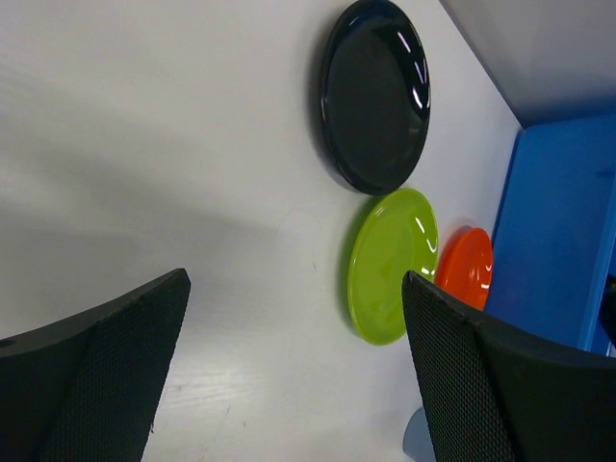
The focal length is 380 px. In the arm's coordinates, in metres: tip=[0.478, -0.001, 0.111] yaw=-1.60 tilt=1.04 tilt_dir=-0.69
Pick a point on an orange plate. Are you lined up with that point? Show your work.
Orange plate: at (465, 265)
Going straight down, the gripper lands at: (178, 247)
Gap right in the picture ≈ 0.396 m
Gap up in the picture ≈ -0.068 m
Picture right, in the arm's axes = (cos(yaw), sin(yaw)) = (cos(-1.60), sin(-1.60)) = (-0.029, -1.000)
Picture up, in the arm's axes = (-sin(yaw), cos(yaw)) = (1.000, -0.029)
Move = gap right · picture right + gap up · picture up = 0.396 · (-0.029, -1.000) + (-0.068) · (1.000, -0.029) = (-0.079, -0.394) m
New position = tip + move = (0.478, -0.001) + (-0.079, -0.394) = (0.399, -0.395) m
Distance to move = √((-0.079)² + (-0.394)²) = 0.402 m
Lined up (within 0.02 m)? 0.402 ≥ 0.02, so no
